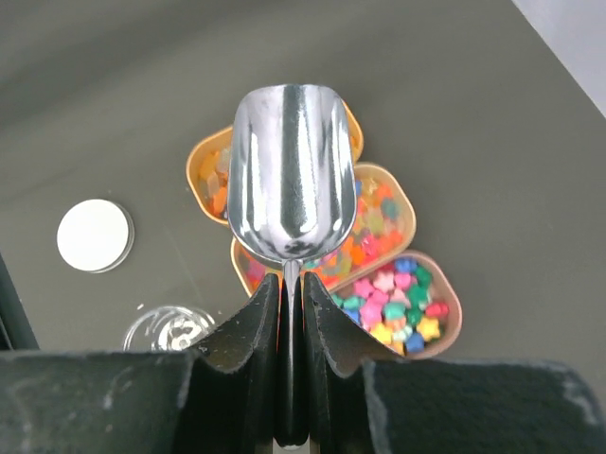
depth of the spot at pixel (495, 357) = 39 cm
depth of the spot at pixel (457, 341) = 40 cm
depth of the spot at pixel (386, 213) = 41 cm
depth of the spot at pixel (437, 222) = 42 cm
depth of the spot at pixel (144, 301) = 41 cm
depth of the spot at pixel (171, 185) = 44 cm
